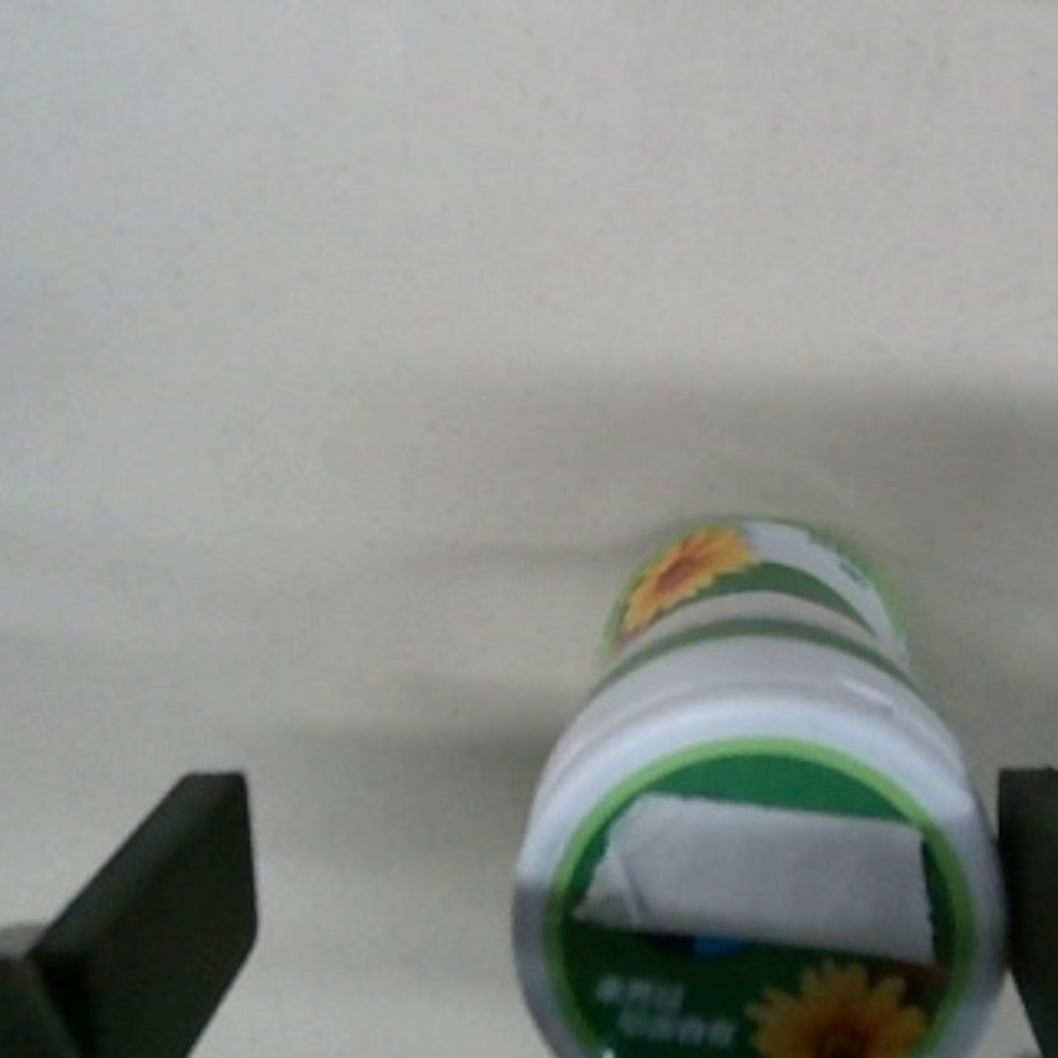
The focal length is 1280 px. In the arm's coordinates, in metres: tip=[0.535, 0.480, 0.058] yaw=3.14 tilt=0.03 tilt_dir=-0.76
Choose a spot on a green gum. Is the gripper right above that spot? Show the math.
Green gum: at (763, 901)
Going straight down, the gripper lands at: (631, 780)
Offset right in the image ≈ 0.016 m
Offset up in the image ≈ -0.005 m
Image right, in the arm's axes = (cos(yaw), sin(yaw)) = (cos(3.14), sin(3.14)) = (-1.000, 0.002)
Image up, in the arm's axes = (-sin(yaw), cos(yaw)) = (-0.002, -1.000)
Move = offset right × image right + offset up × image up = 0.016 × (-1.000, 0.002) + (-0.005) × (-0.002, -1.000) = (-0.016, 0.005) m
Goal = tip + move = (0.535, 0.480) + (-0.016, 0.005) = (0.519, 0.485) m
Distance to move = √((-0.016)² + 0.005²) = 0.017 m
Lined up (within 0.02 m)? 0.017 < 0.02, so yes
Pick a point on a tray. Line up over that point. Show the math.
Tray: at (103, 311)
Going straight down, the gripper lands at: (631, 780)
Offset right in the image ≈ -0.092 m
Offset up in the image ≈ 0.055 m
Image right, in the arm's axes = (cos(yaw), sin(yaw)) = (cos(3.14), sin(3.14)) = (-1.000, 0.002)
Image up, in the arm's axes = (-sin(yaw), cos(yaw)) = (-0.002, -1.000)
Move = offset right × image right + offset up × image up = -0.092 × (-1.000, 0.002) + 0.055 × (-0.002, -1.000) = (0.092, -0.055) m
Goal = tip + move = (0.535, 0.480) + (0.092, -0.055) = (0.627, 0.425) m
Distance to move = √(0.092² + (-0.055)²) = 0.107 m
Lined up before moving (within 0.02 m)? 0.107 ≥ 0.02, so no
